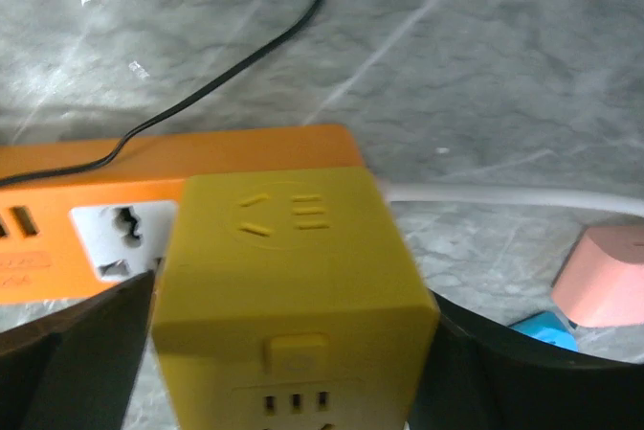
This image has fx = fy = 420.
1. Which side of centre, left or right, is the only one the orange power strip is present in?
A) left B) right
A
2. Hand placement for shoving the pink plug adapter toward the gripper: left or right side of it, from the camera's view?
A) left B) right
B
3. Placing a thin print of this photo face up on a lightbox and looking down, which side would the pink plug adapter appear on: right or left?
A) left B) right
B
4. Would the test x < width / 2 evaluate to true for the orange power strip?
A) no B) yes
B
